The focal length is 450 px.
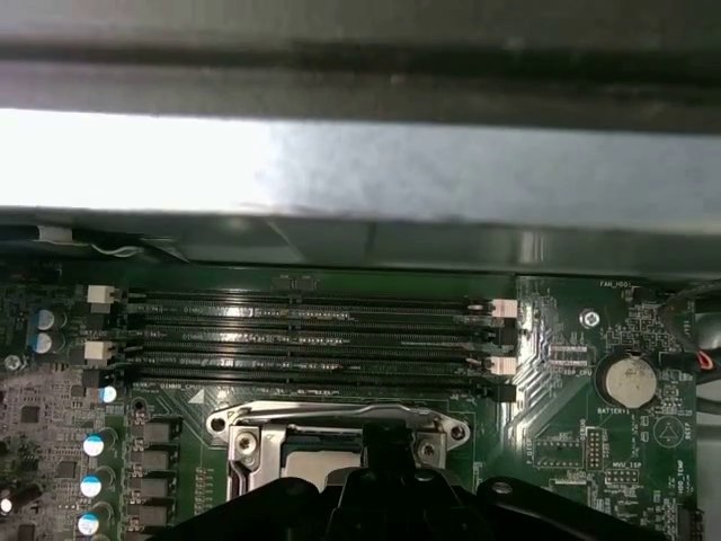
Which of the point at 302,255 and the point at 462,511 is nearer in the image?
the point at 462,511

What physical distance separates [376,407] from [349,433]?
14 mm

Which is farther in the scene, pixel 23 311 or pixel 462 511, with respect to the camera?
pixel 23 311

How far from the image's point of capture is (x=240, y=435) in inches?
6.64

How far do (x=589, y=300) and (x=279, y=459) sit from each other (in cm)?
13.6

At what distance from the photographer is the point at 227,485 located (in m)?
0.172

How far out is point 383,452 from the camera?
5.14 inches

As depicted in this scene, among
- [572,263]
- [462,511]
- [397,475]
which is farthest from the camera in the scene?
[572,263]

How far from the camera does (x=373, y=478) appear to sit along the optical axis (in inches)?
4.50

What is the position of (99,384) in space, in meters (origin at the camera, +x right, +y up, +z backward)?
(-0.091, -0.039, -0.157)

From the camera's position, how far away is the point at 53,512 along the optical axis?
0.564 feet

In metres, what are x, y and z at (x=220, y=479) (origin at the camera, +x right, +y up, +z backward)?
(-0.054, -0.079, -0.173)

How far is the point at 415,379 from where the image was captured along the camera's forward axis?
175mm

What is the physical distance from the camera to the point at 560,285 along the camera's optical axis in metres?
0.179

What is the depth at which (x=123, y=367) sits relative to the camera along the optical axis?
167 millimetres

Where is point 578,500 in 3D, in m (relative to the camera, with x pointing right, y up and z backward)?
(0.087, -0.089, -0.174)

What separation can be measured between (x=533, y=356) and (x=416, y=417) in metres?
0.053

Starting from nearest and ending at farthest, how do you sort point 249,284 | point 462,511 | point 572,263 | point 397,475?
point 462,511
point 397,475
point 572,263
point 249,284

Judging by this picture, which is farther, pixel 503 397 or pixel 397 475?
pixel 503 397

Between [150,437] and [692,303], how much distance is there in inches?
8.67

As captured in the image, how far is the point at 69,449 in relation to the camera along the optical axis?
0.569ft

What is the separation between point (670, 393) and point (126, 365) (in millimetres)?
214

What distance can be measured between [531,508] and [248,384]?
11.2 cm
